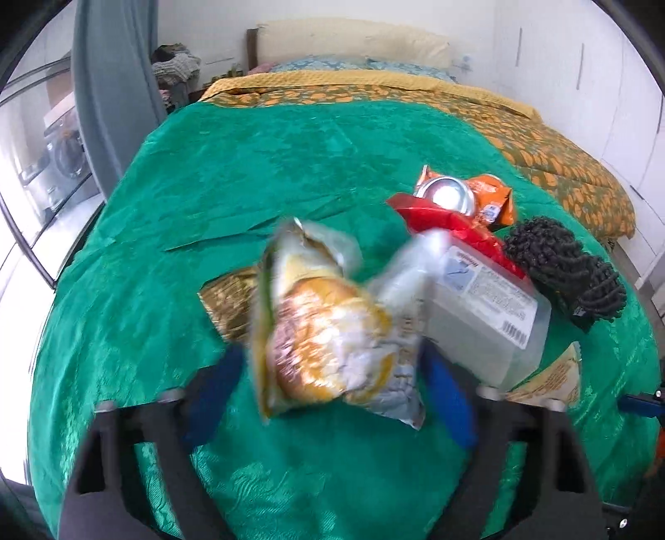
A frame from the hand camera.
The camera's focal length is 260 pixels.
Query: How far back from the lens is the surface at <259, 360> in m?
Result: Around 0.093m.
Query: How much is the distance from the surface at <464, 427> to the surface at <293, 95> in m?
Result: My estimate is 0.818m.
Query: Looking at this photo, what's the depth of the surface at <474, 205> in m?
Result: It's about 0.169m away.
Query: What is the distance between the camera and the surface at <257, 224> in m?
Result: I'd say 0.200m.
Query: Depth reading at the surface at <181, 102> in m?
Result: I'd estimate 1.348m.
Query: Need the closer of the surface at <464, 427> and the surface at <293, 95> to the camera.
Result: It looks like the surface at <464, 427> is nearer.
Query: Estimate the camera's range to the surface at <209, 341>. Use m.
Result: 0.133m.
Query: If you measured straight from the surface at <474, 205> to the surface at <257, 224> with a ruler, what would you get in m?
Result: It comes to 0.174m.
